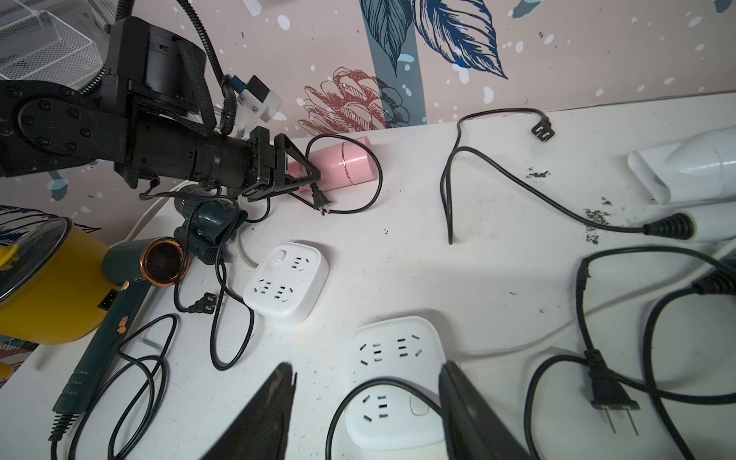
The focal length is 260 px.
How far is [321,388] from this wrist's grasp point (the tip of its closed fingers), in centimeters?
21.7

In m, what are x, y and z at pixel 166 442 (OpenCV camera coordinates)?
(-0.223, 0.225, 0.289)

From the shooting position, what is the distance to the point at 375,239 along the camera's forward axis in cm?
37.2

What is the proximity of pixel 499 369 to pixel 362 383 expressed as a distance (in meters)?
0.128

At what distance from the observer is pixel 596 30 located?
365 millimetres

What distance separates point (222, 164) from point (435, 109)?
0.402 m

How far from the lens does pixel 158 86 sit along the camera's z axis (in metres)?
0.233

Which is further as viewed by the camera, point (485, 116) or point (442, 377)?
point (485, 116)

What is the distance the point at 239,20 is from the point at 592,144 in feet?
2.077

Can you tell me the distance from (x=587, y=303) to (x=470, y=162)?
0.765ft

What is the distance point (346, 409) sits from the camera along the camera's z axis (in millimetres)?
230

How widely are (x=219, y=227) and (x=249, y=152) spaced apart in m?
0.180

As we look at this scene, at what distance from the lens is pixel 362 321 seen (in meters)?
0.307

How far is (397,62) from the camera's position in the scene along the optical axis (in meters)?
0.472

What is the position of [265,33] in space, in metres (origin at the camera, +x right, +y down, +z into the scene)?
(-0.195, -0.350, 0.500)

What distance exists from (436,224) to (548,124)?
22.2 centimetres

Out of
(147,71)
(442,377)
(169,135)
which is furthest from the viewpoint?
(169,135)

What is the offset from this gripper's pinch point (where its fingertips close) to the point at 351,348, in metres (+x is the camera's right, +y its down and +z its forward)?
(-0.015, 0.064, 0.167)

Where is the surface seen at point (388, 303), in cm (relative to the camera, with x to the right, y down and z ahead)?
(2.7, 8.6, 31.0)

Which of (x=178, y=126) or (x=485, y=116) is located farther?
(x=485, y=116)

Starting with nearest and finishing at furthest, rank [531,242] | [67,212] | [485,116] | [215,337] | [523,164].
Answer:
1. [531,242]
2. [215,337]
3. [523,164]
4. [485,116]
5. [67,212]

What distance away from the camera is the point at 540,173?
35.7 centimetres

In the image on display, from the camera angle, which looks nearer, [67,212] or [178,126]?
[178,126]

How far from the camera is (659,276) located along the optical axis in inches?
9.65

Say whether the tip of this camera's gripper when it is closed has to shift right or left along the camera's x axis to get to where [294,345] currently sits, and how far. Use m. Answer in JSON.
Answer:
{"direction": "left", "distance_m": 0.086}

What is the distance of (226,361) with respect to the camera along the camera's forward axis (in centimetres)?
32.6

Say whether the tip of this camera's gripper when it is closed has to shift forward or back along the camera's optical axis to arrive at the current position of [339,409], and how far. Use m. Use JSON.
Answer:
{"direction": "forward", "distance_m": 0.132}
